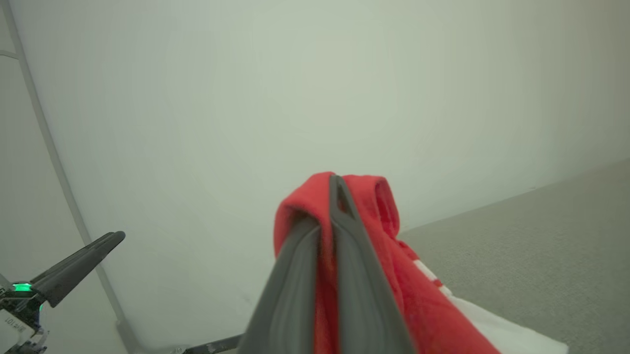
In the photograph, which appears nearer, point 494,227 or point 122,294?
point 494,227

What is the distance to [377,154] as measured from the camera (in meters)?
0.836

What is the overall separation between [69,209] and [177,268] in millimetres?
444

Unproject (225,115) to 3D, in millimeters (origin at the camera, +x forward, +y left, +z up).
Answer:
(821, 297, 201)

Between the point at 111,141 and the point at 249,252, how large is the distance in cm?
61.7

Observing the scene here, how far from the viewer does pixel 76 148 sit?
83.5cm

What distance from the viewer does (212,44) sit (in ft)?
2.590

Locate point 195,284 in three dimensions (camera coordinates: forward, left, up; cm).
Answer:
(90.3, 44.0, -40.3)

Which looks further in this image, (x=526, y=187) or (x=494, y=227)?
(x=526, y=187)

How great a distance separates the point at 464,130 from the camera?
0.819m

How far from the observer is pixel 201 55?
2.610 ft

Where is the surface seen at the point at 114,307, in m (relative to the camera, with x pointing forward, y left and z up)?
(0.891, 0.747, -0.493)

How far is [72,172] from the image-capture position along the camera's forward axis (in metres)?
0.846

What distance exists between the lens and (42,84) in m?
0.808

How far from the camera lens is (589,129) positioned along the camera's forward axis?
82.1 centimetres

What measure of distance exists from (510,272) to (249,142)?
2.436 feet

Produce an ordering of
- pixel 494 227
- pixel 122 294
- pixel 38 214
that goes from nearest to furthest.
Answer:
pixel 494 227, pixel 38 214, pixel 122 294

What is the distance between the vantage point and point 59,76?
80.6cm

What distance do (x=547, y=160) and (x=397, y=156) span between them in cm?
53.8

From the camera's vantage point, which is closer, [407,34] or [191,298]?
[407,34]

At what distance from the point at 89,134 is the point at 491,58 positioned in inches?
54.26

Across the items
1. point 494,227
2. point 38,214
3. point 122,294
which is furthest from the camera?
point 122,294

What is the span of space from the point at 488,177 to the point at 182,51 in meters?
1.120
